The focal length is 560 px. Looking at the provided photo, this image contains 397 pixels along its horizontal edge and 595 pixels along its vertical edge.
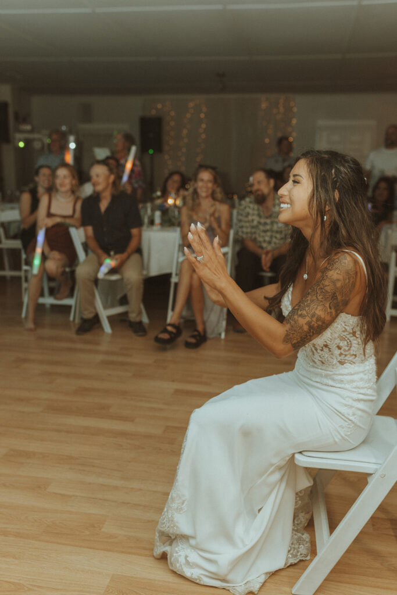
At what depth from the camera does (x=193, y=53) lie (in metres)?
6.36

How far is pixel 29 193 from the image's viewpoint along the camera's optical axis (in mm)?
5266

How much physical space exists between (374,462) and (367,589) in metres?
0.43

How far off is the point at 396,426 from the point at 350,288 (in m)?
0.53

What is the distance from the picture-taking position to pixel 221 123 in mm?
10672

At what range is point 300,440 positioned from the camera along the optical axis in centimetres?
154

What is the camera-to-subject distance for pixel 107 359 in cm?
369

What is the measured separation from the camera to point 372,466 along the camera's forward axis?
4.84 feet

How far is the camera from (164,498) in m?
2.06

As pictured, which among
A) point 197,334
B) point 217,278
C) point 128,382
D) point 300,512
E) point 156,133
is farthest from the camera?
point 156,133

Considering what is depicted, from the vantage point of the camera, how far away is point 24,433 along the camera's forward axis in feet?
8.52

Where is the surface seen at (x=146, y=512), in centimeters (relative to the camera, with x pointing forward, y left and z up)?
(198, 19, -76)

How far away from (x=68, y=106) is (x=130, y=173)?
5184mm

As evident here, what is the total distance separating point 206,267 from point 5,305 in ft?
13.1

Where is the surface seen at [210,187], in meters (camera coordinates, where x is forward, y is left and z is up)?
(4.40, -0.10, 0.86)

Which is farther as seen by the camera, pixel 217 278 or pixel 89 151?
pixel 89 151

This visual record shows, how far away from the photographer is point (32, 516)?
1.94 metres

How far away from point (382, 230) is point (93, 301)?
288cm

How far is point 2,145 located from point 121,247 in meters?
7.05

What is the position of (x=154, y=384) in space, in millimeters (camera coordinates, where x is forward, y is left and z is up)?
(3238, 256, -506)

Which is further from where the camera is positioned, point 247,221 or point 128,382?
point 247,221

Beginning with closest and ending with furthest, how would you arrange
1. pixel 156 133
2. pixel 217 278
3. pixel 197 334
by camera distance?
pixel 217 278 < pixel 197 334 < pixel 156 133
